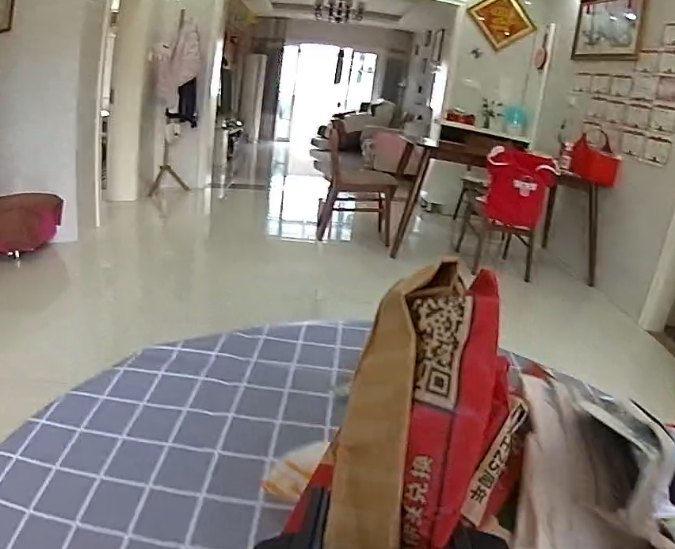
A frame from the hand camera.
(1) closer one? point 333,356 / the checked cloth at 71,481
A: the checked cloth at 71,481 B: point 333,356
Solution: A: the checked cloth at 71,481
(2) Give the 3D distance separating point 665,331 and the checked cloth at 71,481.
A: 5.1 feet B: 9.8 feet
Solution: B: 9.8 feet
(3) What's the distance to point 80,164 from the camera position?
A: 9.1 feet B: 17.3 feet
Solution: A: 9.1 feet
